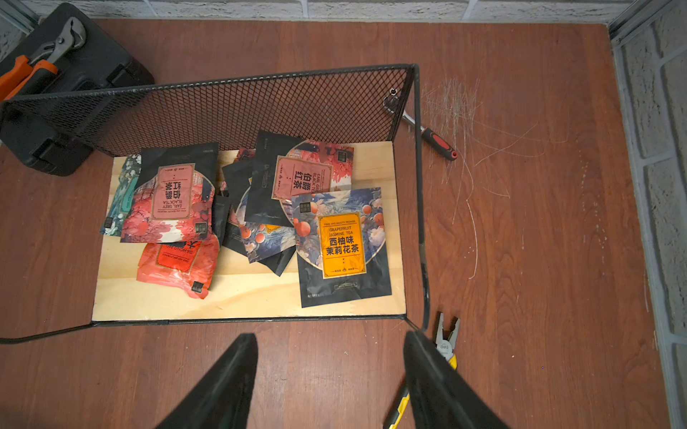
Query: Judging by depth from the camera, is the orange label closer or farther than the ratchet?
Result: closer
Query: Is the orange label wider than 9 cm in width?
Result: nope
Query: Image-space vertical direction needed to move the ratchet onto the orange label: up or down?
Result: down
